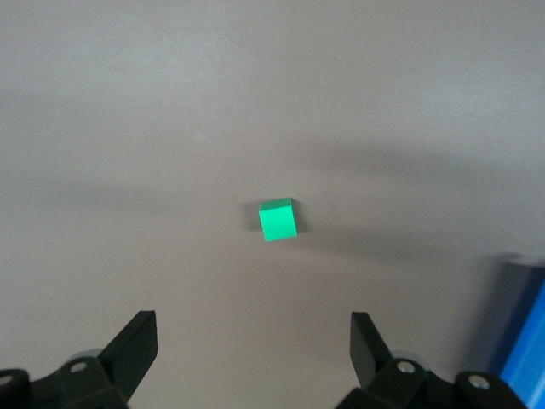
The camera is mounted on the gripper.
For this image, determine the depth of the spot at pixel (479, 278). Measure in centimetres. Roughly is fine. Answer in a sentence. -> Along the camera's viewing axis, the spot at pixel (479, 278) is 39cm out.
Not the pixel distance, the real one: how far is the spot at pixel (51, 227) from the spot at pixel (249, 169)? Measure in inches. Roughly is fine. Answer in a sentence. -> Measured in 3D, the distance from the spot at pixel (51, 227) to the spot at pixel (249, 169) is 10in.
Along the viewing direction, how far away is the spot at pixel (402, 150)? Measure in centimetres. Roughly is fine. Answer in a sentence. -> Measured from the camera, the spot at pixel (402, 150) is 35cm away.
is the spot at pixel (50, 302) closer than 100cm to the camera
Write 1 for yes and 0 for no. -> 1
